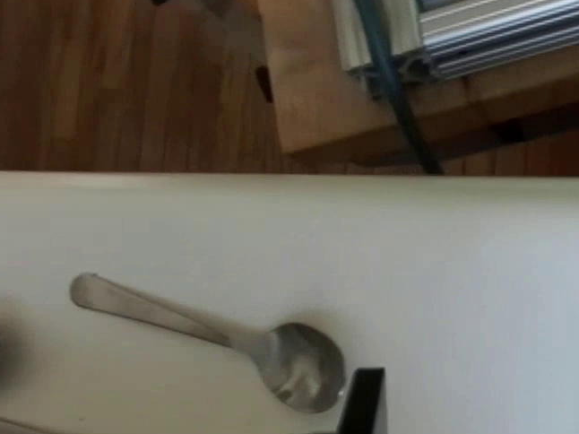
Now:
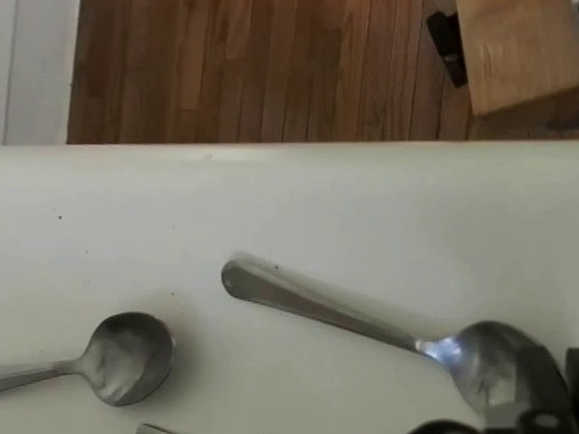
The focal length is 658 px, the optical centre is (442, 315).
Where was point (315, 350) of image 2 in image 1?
[126, 340]
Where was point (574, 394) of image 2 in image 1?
on the gripper
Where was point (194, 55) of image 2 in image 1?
[69, 83]
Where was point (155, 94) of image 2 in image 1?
[26, 121]
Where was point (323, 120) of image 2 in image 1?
[203, 152]
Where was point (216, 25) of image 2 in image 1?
[93, 55]
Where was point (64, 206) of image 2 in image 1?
out of view
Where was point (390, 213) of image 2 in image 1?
[188, 229]
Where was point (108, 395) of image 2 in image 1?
out of view
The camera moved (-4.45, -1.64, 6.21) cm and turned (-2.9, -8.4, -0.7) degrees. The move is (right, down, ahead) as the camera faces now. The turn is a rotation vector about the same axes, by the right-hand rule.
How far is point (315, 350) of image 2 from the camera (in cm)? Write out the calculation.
In image 1: (126, 340)
Lens distortion: small
With the camera's turn undone = (126, 340) rotated by (2.9, 8.4, 0.7) degrees = (238, 303)
Parallax in x = 238 - 315 = -77 px
Pixels from centre = 238 - 442 = -204 px
Depth = (focal length · move right - pixels from centre · move ahead) / parallax = (658 · (-4.45) - (-204) · 6.21) / (-77) = (-2928.1 - (-1266.84)) / (-77) = -1661.26 / (-77) = 21.6 cm
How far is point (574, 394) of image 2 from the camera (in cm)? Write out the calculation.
In image 1: it moves with the camera, so can't triangulate
Depth ≈ 14.8 cm
